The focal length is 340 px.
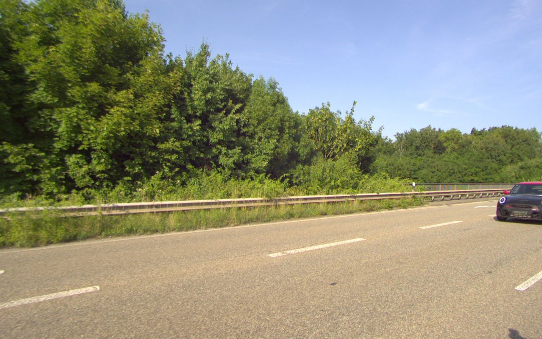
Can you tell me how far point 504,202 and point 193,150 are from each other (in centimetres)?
1151

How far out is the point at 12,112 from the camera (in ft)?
35.7

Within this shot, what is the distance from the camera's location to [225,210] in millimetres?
11129

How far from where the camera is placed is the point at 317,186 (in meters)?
15.7

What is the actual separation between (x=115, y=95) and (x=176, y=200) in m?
3.74

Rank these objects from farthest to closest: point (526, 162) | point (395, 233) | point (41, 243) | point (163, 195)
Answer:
point (526, 162)
point (163, 195)
point (395, 233)
point (41, 243)

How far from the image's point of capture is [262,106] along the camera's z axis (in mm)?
15207

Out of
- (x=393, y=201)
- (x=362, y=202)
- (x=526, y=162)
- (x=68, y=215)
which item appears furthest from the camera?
(x=526, y=162)

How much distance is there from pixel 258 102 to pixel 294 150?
2.79 metres

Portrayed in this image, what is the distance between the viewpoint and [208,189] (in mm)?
12652

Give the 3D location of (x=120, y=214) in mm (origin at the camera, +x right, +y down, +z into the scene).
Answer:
(-4003, 1152, 9111)

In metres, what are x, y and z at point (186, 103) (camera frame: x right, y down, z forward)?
(-3.35, -2.51, 13.59)

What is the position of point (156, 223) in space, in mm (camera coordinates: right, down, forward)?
(-3056, 1400, 9163)

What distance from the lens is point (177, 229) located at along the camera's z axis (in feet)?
30.3

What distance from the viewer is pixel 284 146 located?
15.2m

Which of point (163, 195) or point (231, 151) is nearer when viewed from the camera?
point (163, 195)

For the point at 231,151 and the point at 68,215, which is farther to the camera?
the point at 231,151

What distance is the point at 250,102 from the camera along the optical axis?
1538 cm

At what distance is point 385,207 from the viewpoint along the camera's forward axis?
1592cm

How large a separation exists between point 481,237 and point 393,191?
8814 mm

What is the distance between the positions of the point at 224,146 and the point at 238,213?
5427 mm

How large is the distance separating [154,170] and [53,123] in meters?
3.33

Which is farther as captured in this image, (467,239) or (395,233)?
(395,233)
